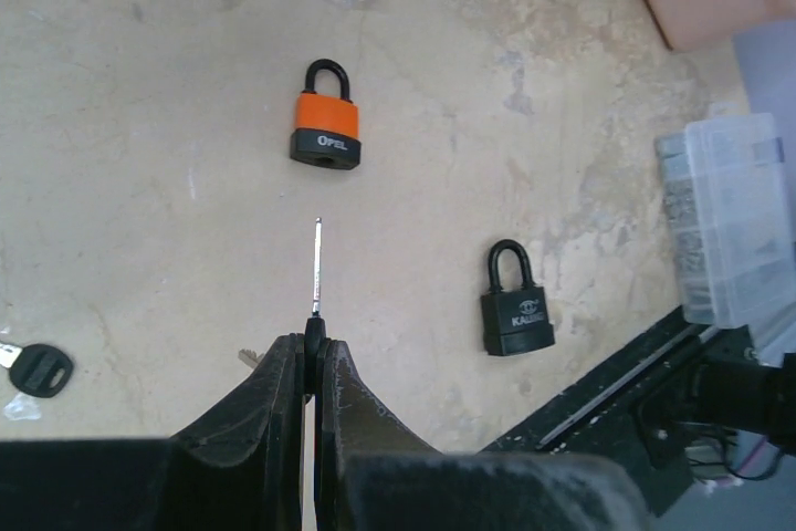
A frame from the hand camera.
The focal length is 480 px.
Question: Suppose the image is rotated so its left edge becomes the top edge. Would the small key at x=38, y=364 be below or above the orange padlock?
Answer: Above.

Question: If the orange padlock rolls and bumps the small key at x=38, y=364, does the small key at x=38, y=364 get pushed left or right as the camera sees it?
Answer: Left.

